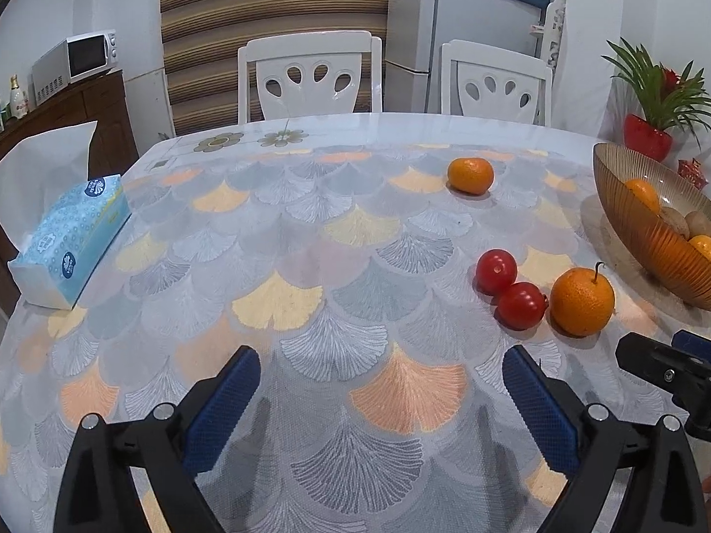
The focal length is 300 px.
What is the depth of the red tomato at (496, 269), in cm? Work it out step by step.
Real span ≈ 2.8 cm
Endpoints: (496, 249), (496, 295)
Apparent span = 295 - 249 = 46 px
Depth = focal length * real span / apparent span = 300 * 2.8 / 46 = 18.3 cm
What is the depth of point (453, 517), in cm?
9.2
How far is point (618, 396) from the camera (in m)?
0.128
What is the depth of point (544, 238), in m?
0.239
